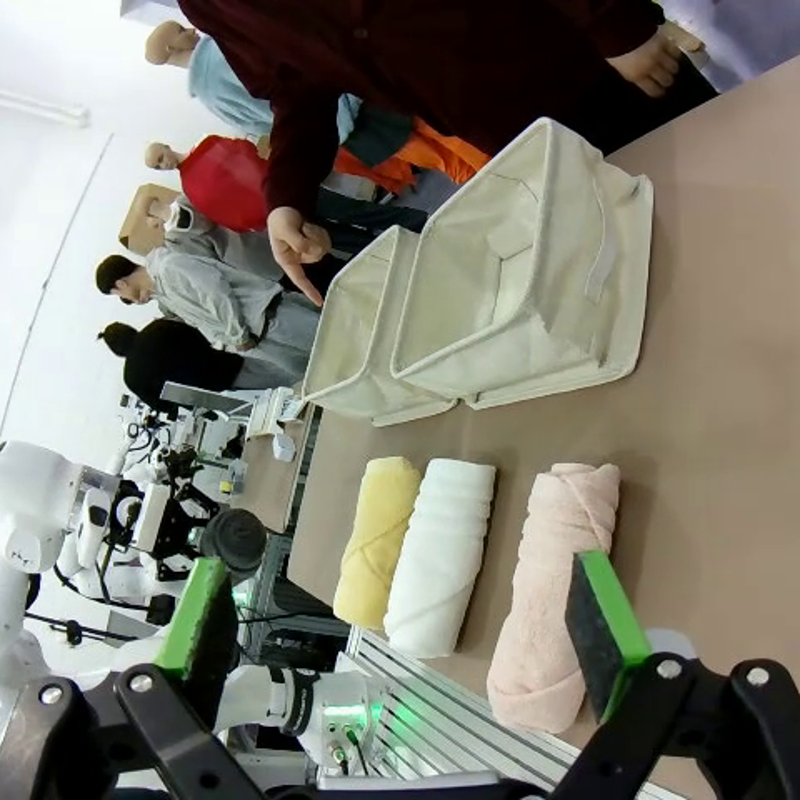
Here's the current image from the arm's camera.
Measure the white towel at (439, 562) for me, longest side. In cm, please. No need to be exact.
21 cm
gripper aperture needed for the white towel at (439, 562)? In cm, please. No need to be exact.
8 cm
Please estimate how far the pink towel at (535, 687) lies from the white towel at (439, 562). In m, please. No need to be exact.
0.21 m
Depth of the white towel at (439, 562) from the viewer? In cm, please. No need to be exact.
60 cm
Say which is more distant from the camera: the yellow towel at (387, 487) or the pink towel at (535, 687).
the yellow towel
